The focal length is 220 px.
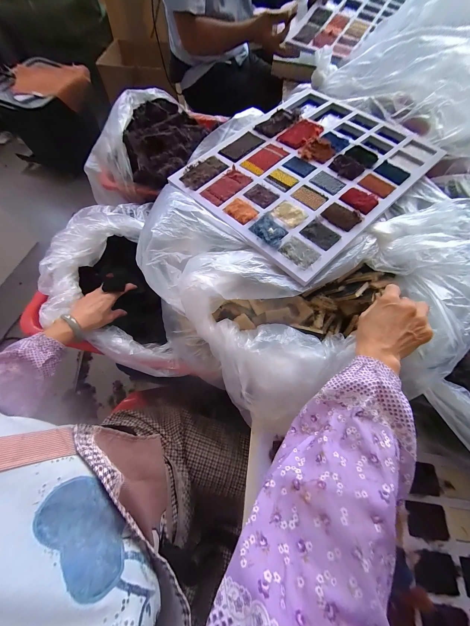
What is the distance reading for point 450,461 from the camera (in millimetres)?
337

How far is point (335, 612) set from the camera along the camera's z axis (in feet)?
0.428

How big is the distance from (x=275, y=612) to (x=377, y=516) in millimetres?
89

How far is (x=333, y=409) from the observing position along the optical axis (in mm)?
228

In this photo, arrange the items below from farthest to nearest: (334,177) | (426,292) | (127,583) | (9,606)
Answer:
1. (334,177)
2. (426,292)
3. (127,583)
4. (9,606)

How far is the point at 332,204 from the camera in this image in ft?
1.223

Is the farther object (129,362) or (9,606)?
(129,362)

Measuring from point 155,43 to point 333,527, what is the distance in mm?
2640

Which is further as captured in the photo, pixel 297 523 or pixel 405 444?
pixel 405 444

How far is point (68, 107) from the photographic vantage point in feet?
4.865

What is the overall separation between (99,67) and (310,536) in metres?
2.315

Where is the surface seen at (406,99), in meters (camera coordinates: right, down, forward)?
(0.399, -0.496, 0.510)

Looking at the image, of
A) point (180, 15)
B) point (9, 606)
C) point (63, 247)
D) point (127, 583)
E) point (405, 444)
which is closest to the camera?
point (9, 606)

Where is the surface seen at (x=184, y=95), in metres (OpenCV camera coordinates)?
(-0.255, -1.093, 1.102)

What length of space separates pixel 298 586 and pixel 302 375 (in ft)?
0.654

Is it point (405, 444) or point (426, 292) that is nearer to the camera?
point (405, 444)

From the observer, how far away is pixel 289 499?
174 millimetres

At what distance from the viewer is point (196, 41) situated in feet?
2.671

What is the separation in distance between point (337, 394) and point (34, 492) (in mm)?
264

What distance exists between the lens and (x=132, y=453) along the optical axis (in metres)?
0.269

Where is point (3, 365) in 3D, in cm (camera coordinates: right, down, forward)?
(-34.0, 7.7, 32.2)

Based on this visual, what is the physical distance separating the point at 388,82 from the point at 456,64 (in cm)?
14.3

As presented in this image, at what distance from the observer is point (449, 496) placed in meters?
0.326
